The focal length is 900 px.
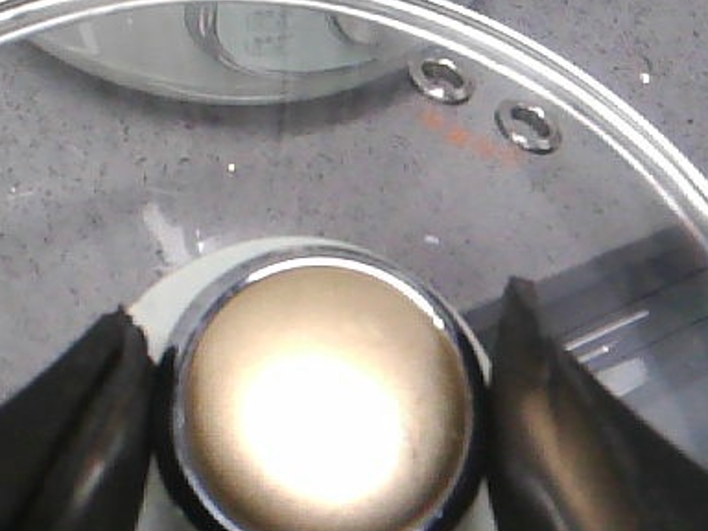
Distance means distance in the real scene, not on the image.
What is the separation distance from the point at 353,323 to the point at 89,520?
40 mm

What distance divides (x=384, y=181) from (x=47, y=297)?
0.14 m

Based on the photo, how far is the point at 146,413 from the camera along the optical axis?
110 mm

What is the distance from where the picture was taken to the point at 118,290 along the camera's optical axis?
0.32 m

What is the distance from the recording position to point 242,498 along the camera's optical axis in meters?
0.11

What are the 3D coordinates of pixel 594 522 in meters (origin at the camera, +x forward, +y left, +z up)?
(0.089, -0.023, -0.024)

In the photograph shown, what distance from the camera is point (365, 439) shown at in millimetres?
111

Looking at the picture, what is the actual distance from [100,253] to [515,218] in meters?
0.16

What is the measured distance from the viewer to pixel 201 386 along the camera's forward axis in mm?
111

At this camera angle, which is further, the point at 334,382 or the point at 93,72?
the point at 93,72

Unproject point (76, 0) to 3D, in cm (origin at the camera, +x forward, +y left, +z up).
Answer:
(19.5, 6.1, 5.8)

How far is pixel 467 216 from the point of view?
14.29 inches

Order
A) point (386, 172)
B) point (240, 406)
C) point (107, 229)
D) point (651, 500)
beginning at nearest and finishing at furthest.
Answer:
point (651, 500)
point (240, 406)
point (107, 229)
point (386, 172)

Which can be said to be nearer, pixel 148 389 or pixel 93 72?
pixel 148 389

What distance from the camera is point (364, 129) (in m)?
0.38

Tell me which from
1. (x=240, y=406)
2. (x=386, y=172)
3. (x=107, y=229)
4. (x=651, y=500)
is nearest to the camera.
(x=651, y=500)

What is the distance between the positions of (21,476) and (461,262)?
0.28 meters

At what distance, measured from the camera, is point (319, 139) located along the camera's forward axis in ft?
1.21

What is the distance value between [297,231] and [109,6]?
15.8 centimetres

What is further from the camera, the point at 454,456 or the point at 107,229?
the point at 107,229

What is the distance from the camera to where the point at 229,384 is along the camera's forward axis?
111 millimetres

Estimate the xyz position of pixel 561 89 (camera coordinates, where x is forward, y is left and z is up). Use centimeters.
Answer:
(21.4, -5.0, 4.2)

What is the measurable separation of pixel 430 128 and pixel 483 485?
0.28m
